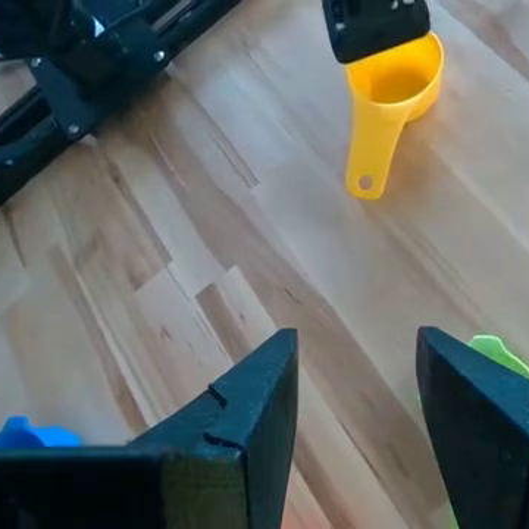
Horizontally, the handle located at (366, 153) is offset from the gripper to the right.
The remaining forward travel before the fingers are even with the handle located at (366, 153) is 25.5 centimetres.
